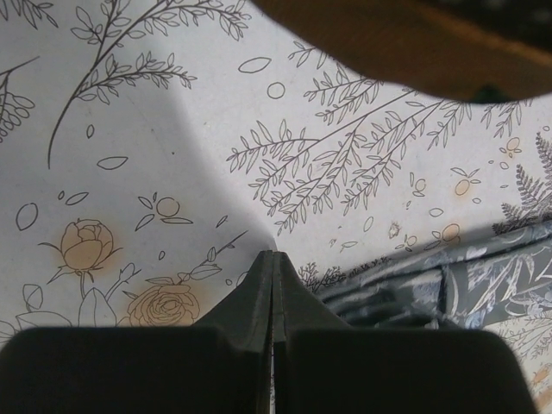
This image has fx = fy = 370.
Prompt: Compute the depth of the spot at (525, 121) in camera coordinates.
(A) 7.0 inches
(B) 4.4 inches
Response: (A) 7.0 inches

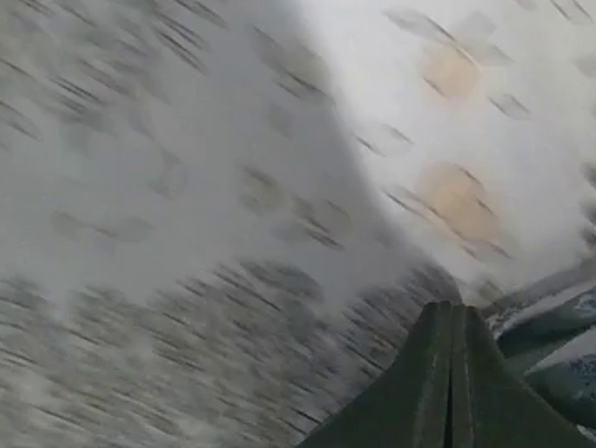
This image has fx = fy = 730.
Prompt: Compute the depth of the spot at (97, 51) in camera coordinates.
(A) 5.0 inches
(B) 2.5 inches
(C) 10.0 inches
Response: (A) 5.0 inches

